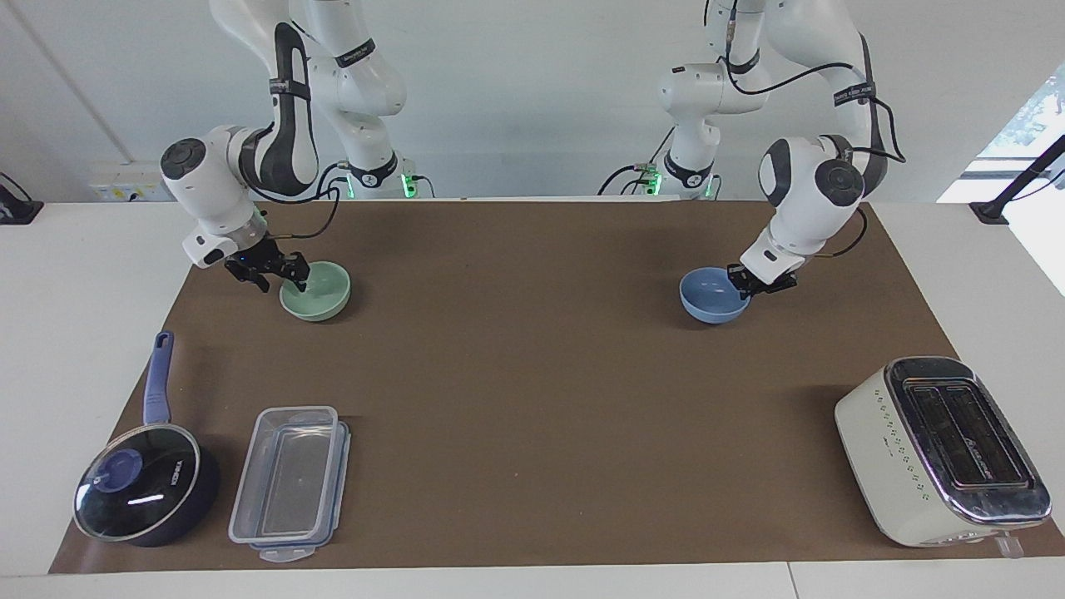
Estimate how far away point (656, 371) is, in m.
0.985
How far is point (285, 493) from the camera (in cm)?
83.9
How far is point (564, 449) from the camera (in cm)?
89.2
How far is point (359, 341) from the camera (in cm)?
101.1
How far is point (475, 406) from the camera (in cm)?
93.6
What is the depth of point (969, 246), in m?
1.202
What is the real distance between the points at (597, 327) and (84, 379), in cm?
97.2
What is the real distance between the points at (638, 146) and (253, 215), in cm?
143.2
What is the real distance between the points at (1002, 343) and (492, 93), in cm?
148.9
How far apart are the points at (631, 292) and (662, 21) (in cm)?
94.1
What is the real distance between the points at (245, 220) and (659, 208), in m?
0.883
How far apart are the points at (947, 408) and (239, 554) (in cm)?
110.1
